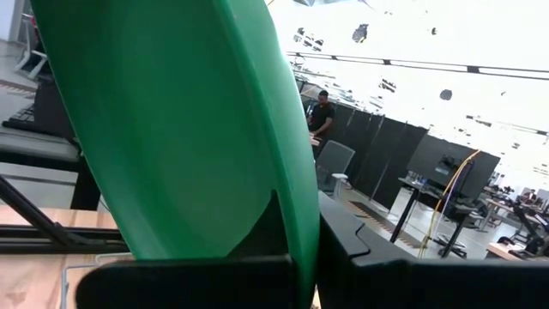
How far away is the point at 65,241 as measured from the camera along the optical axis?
0.582 m

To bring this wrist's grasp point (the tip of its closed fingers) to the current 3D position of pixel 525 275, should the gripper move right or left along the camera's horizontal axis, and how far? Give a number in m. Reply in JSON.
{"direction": "right", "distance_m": 0.021}

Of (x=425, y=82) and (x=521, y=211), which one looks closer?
(x=521, y=211)

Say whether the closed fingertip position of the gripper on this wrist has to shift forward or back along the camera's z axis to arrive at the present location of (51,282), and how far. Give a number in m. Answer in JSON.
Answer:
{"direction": "forward", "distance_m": 0.404}

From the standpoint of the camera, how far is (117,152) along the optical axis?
174 millimetres

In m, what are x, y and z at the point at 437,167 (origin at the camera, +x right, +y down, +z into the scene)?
(1.480, 0.108, 2.580)

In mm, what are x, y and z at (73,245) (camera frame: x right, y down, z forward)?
(-440, 192, 592)

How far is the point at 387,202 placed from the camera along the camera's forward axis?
478.6cm

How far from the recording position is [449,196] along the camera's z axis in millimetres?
2313

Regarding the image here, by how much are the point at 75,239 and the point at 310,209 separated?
712 mm

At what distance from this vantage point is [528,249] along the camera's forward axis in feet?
6.851

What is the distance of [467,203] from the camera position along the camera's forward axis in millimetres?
2332

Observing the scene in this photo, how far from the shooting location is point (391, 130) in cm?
478.6

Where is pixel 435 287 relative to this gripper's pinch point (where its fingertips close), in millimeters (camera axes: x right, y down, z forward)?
(10, -1, -73)

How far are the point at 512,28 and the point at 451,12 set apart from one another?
69.9 cm

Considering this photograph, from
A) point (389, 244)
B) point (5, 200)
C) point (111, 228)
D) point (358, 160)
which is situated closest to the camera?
point (389, 244)

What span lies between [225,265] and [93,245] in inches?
28.83

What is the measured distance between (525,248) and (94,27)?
2923mm

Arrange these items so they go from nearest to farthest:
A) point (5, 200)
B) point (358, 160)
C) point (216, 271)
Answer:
point (216, 271) < point (5, 200) < point (358, 160)

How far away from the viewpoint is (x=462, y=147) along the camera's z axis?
2460 millimetres

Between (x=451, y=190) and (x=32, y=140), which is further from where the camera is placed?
(x=451, y=190)

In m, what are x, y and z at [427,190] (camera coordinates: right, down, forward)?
(1.378, 0.312, 2.554)

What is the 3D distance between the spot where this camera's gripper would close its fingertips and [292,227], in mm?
44

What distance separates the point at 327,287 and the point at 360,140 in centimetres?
519.0

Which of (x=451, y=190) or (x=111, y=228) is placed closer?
(x=111, y=228)

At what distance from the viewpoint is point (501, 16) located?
3.120 m

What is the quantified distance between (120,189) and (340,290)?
6.23 inches
